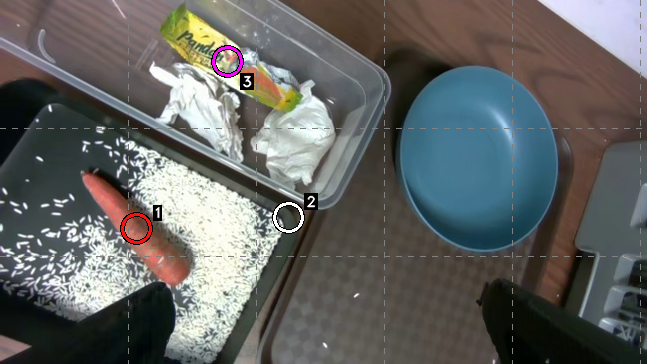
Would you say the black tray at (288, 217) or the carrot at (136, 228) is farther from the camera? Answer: The black tray
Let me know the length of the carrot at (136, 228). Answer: Approx. 12.8 centimeters
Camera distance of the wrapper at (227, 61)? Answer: Approx. 31.4 centimeters
